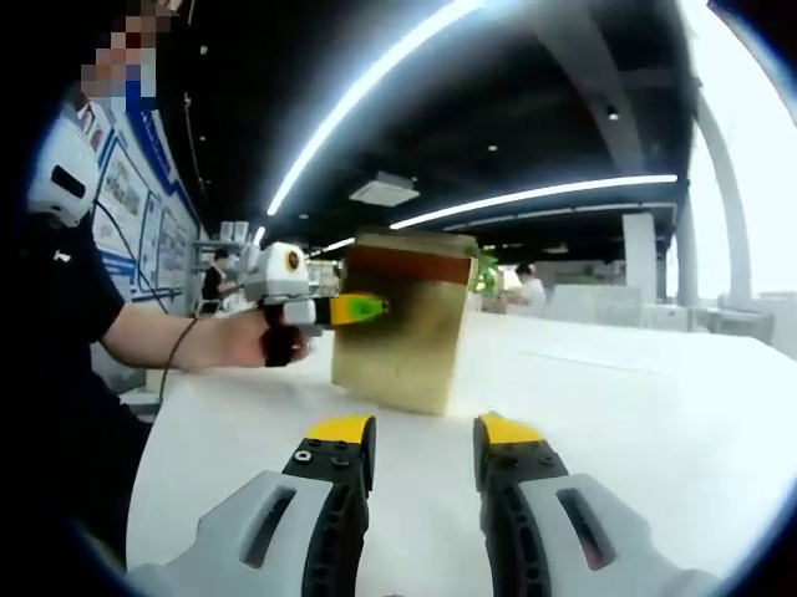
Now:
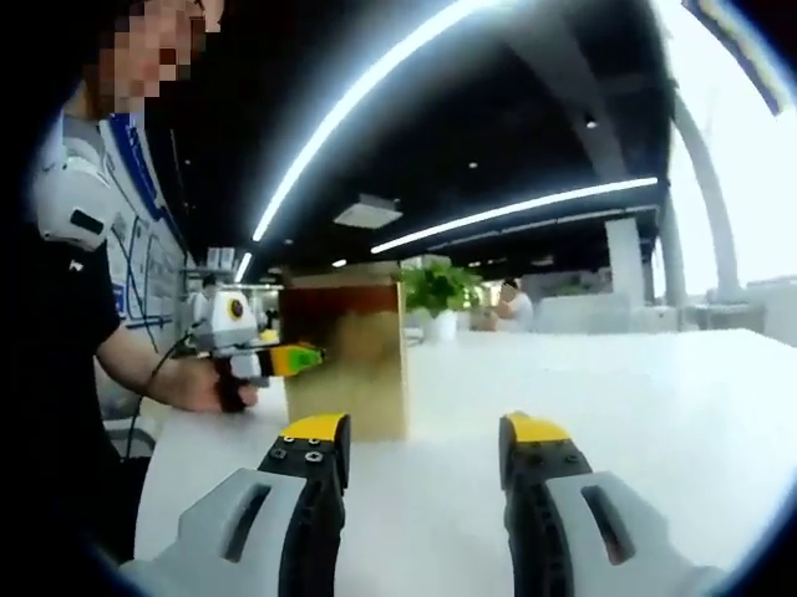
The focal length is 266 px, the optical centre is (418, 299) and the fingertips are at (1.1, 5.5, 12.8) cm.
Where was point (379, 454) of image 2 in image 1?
[417, 429]
